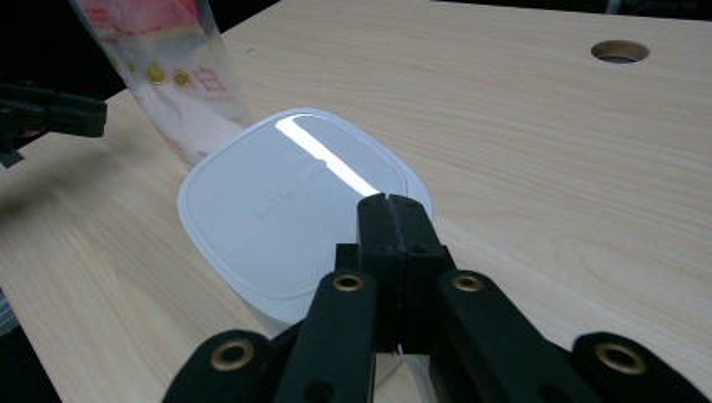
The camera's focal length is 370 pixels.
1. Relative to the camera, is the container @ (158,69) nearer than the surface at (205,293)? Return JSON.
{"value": true}
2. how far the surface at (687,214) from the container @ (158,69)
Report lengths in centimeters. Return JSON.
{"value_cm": 34}
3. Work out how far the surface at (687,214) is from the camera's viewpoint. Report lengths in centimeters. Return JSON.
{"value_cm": 23}
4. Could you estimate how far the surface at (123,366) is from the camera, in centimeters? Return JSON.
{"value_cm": 23}
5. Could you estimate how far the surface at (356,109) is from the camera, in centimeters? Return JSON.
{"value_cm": 38}
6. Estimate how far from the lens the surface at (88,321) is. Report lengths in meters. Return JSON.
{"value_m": 0.26}
